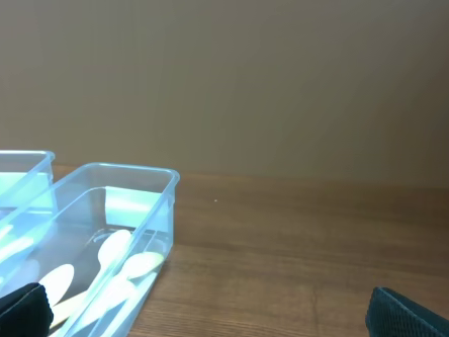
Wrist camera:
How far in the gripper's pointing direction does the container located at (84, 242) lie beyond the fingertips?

About 287 mm, forward only.

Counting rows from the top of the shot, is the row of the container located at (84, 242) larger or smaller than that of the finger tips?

The row number is smaller for the container located at (84, 242).

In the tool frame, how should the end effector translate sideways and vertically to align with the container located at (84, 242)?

Move the gripper 166 mm left and 182 mm down.

